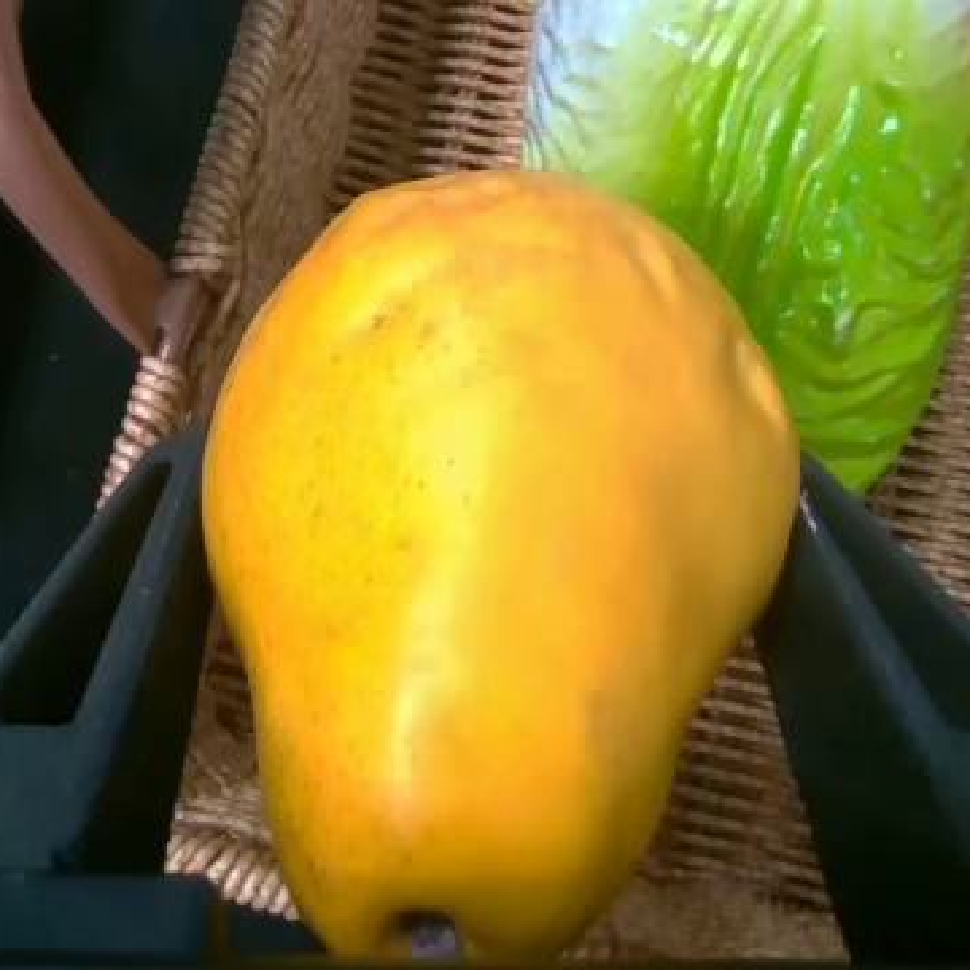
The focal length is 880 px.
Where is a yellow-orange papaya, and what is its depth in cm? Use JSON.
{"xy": [491, 540], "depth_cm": 6.9}
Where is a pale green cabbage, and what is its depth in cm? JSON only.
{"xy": [777, 187], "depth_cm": 15.2}
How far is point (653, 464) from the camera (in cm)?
7.5
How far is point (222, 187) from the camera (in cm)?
16.2
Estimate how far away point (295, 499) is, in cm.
7.7
